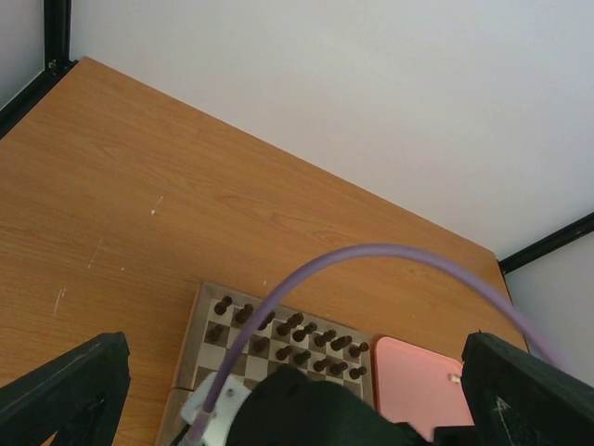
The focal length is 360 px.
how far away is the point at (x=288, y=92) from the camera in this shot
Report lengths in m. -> Approximately 0.696 m.
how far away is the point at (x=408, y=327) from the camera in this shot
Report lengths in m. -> Approximately 0.690 m.
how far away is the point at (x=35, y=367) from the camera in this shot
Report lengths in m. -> Approximately 0.381 m.
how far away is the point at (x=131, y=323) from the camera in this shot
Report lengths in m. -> Approximately 0.452 m.
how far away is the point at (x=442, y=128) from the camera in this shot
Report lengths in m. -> Approximately 0.729 m.
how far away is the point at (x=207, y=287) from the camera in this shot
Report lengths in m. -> Approximately 0.505 m.
